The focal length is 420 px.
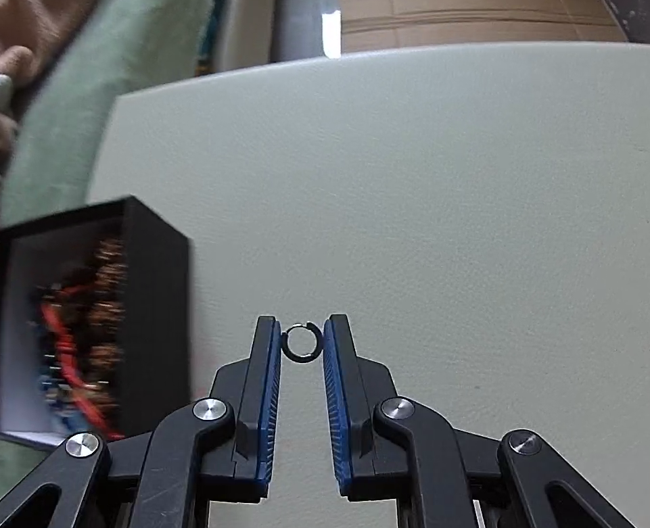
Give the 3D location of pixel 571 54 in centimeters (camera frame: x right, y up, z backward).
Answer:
(15.8, 12.6, -20.5)

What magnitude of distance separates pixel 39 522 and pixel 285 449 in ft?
0.460

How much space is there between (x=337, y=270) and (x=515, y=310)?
0.088 meters

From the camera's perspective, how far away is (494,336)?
177 mm

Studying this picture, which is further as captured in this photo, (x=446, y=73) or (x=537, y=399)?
(x=446, y=73)

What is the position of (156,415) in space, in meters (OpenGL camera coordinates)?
(-0.072, -0.067, -0.163)

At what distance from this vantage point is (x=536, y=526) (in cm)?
5.0

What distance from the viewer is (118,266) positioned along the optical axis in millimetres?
161

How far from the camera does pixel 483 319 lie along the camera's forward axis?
0.180 meters

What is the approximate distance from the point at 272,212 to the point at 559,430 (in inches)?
7.09

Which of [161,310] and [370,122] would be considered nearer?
[161,310]

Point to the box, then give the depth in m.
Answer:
(157,300), 0.180 m

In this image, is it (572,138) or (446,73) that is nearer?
(572,138)

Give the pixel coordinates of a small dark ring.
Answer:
(303, 342)

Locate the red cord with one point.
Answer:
(56, 334)

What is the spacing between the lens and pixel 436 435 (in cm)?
7.5

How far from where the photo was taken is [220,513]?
175 millimetres

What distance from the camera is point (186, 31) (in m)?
0.385

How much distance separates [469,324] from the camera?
18.1cm

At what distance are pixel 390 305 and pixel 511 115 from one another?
124 mm
